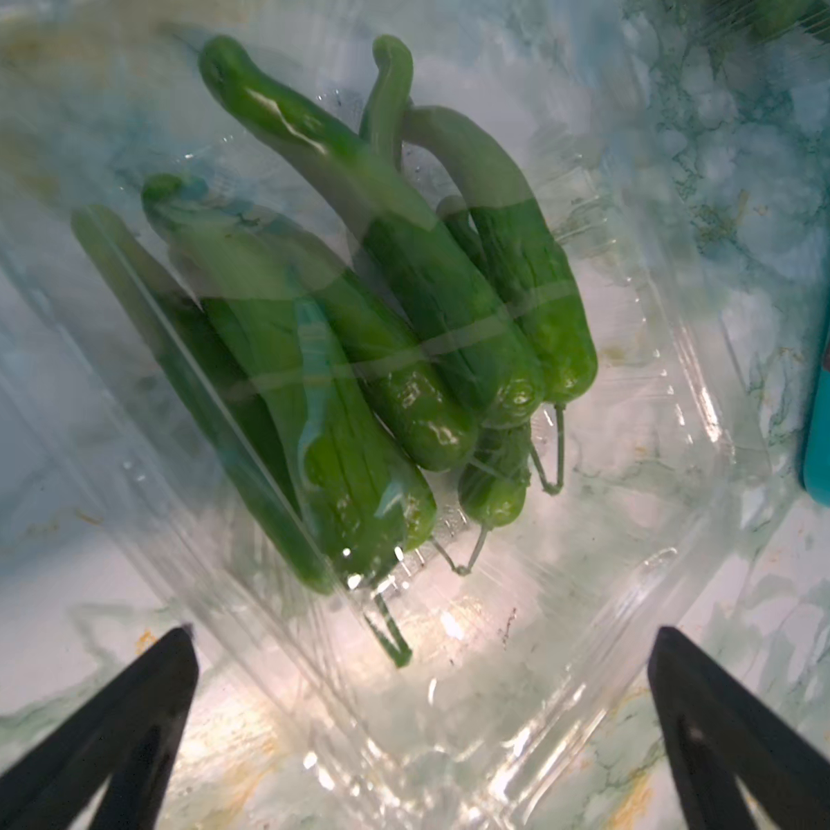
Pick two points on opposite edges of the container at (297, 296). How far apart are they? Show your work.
True size ≈ 24.5 cm
Edge pixels: (68, 470), (624, 50)
Size in pixels = √((624 − 68)² + (470 − 50)²) = 697 px
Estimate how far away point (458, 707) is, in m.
0.167
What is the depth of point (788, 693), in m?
0.257
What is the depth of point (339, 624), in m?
0.148
